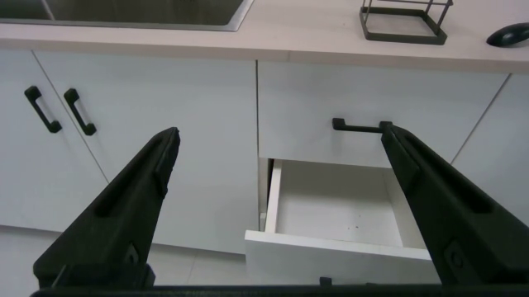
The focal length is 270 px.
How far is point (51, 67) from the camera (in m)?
0.457
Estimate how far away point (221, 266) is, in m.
0.845
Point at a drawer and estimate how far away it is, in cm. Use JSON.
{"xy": [434, 102], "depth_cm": 42.3}
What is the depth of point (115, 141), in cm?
55.5
